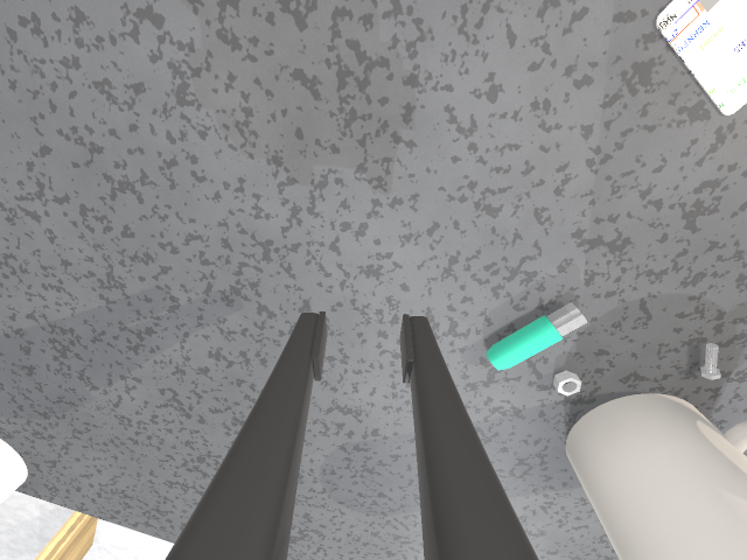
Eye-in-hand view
Question for the scene: gripper goes 49 mm ahead in its facing direction — is the nut at column 569, row 386 still beyond it? Answer: nope
The gripper needs to line up with the plug at column 535, row 337; what side-to-side move does that take? (Unit: millimetres) Answer: 92 mm right
How far is the nut at column 569, row 386 laterally from where the fingertips are? (Unit: millimetres) Answer: 125 mm right
How far do the arm's fingertips sit from the mug at column 663, row 478? (Unit: millimetres) Answer: about 178 mm
Which direction and how far sideways to align the fingertips with the bolt at column 711, row 363? (Unit: millimetres) Answer: 196 mm right
Is the spot at column 725, row 225 sitting left or right of the fingertips? Answer: right
